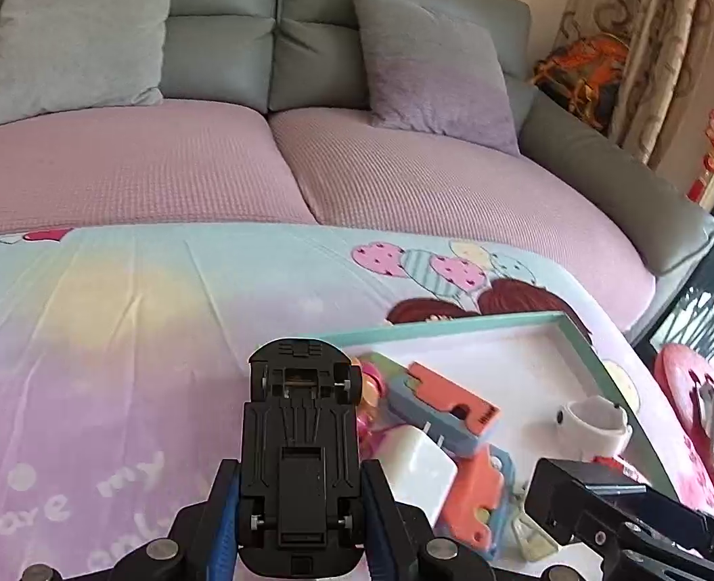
Operator: Does the camera see the black toy car near <300, 456> from a shorter distance than the pink sofa cushion near <162, 170>? True or false?
Robot: true
Operator: Estimate how far from the lens the spot at pixel <6, 319> is. Answer in cm.
Robot: 23.3 cm
Operator: Nearer to camera: the cartoon-print sheet near <26, 374>, or the spot at pixel <397, 18>?
Robot: the cartoon-print sheet near <26, 374>
Operator: Between the spot at pixel <191, 566> and the teal-rimmed tray near <534, 368>, how much farther out is the latter in cm?
Robot: 27.6 cm
Operator: depth of the spot at pixel <448, 561>
Answer in cm.
Robot: 6.8 cm
Operator: Tell me how far into the scene the spot at pixel <344, 246> sits, measured from the camera. Answer in cm.
Robot: 41.0 cm
